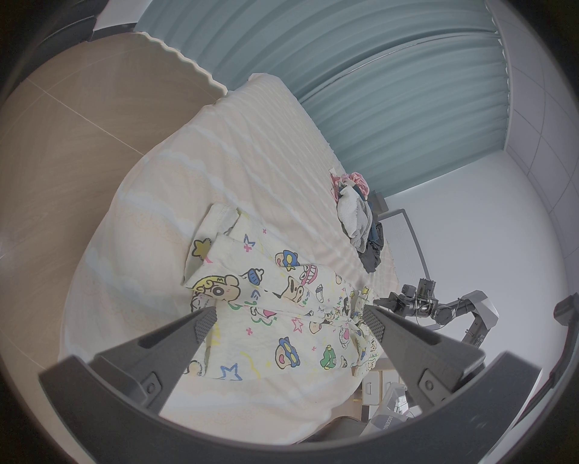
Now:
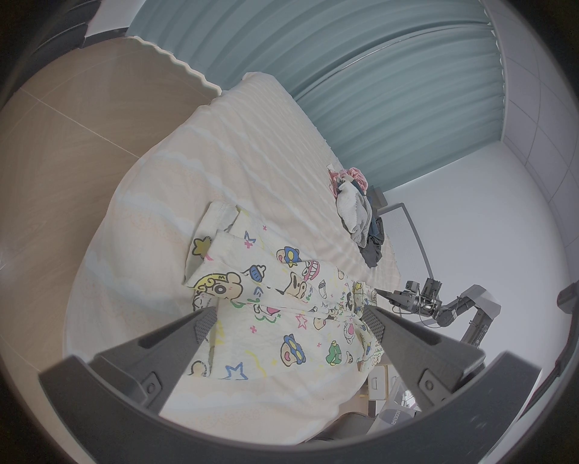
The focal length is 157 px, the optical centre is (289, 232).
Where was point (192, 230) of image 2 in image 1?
[192, 231]
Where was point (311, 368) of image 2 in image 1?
[305, 371]
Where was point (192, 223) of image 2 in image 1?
[193, 224]
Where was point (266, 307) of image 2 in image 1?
[262, 310]
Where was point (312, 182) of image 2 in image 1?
[313, 185]
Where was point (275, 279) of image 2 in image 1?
[272, 283]
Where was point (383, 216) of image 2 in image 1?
[383, 221]
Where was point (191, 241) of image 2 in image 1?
[191, 242]
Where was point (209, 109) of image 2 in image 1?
[214, 110]
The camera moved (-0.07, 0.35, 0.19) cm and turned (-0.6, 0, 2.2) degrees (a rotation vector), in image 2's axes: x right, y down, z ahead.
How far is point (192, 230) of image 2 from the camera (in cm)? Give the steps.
Same point in image 1: (192, 231)
Lens distortion: too large to triangulate
Depth by eye ≈ 14.1 cm
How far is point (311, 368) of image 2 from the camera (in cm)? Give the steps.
Same point in image 1: (305, 371)
Lens distortion: too large to triangulate
Depth by eye ≈ 17.0 cm
